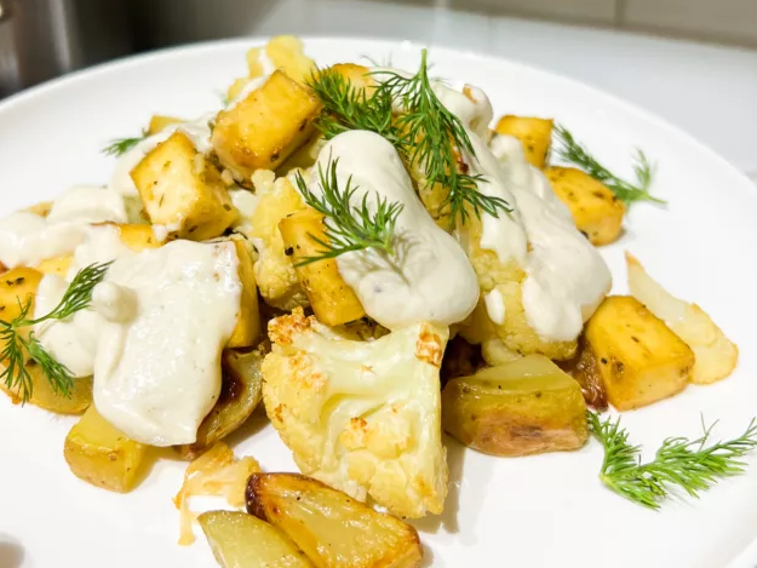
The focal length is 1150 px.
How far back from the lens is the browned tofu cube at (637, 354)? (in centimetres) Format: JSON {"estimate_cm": 28.2}
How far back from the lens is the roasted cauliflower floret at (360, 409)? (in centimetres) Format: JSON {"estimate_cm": 27.1}
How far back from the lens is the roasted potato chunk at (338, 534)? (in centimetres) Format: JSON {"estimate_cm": 24.6}
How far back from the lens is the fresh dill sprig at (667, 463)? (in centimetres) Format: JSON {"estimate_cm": 25.8}
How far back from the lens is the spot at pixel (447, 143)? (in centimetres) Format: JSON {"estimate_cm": 29.3}
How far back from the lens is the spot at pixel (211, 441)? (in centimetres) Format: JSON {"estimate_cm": 27.8}
